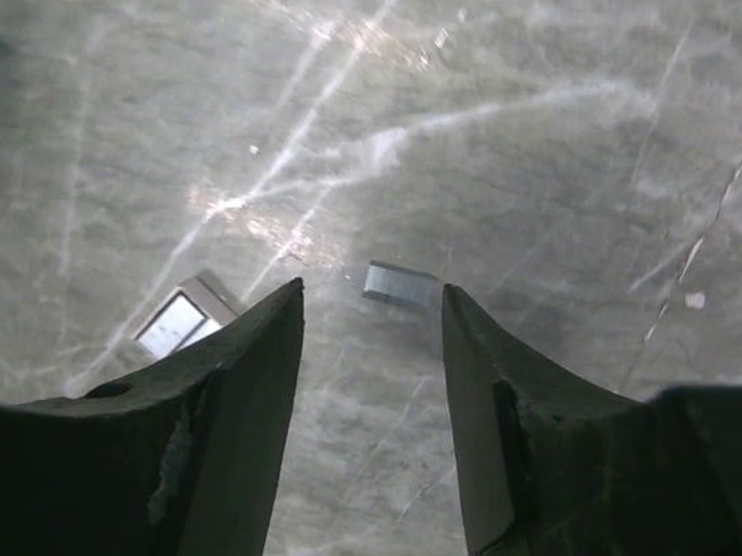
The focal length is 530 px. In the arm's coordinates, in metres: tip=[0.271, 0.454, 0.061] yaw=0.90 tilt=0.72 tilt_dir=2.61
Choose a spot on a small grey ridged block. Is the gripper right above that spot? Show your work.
Small grey ridged block: at (396, 286)
Spot straight below the gripper: (391, 260)
Offset right in the image ≈ 0.001 m
Offset up in the image ≈ -0.009 m
Image right, in the arm's axes = (cos(yaw), sin(yaw)) = (cos(0.90), sin(0.90)) = (0.622, 0.783)
Image up, in the arm's axes = (-sin(yaw), cos(yaw)) = (-0.783, 0.622)
Move = offset right * image right + offset up * image up = 0.001 * (0.622, 0.783) + (-0.009) * (-0.783, 0.622) = (0.008, -0.005) m
Target = tip + move = (0.271, 0.454) + (0.008, -0.005) = (0.279, 0.449) m
Length of the move = sqrt(0.008^2 + (-0.005)^2) = 0.009 m
Lined up (within 0.02 m)? 0.009 < 0.02, so yes
